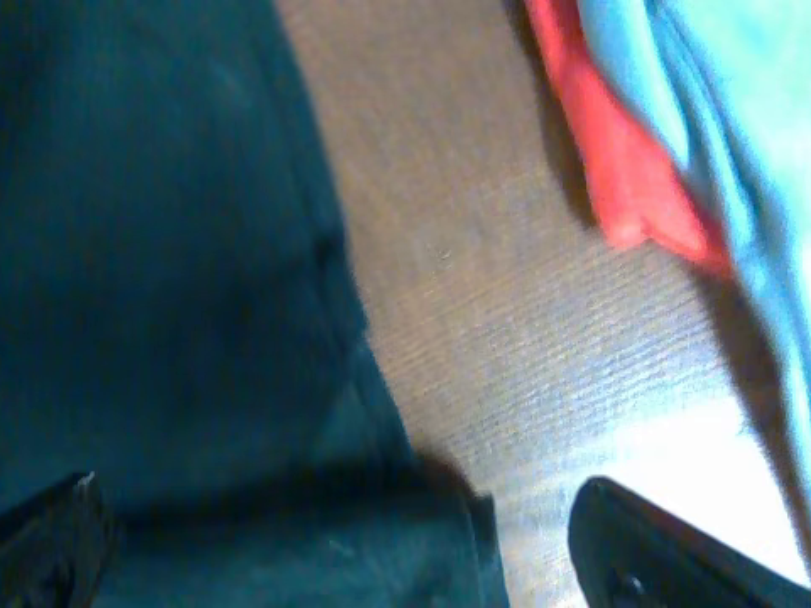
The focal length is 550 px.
**How far forward along the approach axis does the light grey-blue garment at (751, 76) sit relative to the gripper's fingertips?**
72 millimeters.

**what sideways move puts the gripper in line with the light grey-blue garment at (751, 76)?**
Right 100 millimeters.

**What left/right and up/down correction puts the red garment at (641, 201) dead ahead of the jaws?**
Right 81 millimeters and up 35 millimeters.

**What's the along-axis gap between the gripper tips and the black fabric at (81, 309)?**
79 millimeters.

**State the lateral offset of the black fabric at (81, 309) with respect to the gripper tips.**
Left 79 millimeters.

